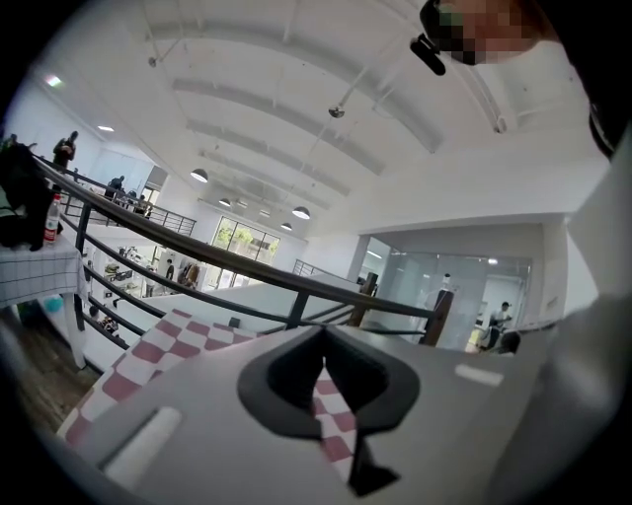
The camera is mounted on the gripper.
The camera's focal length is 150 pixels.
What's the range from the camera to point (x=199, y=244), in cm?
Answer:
about 53.3 cm
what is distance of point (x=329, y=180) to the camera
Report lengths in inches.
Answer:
about 162.7 in
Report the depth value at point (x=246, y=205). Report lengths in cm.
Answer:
about 525.0 cm
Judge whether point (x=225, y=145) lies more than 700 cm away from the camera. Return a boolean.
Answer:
false
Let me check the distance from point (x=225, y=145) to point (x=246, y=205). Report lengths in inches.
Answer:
about 91.8 in
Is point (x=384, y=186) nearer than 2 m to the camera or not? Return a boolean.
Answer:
false
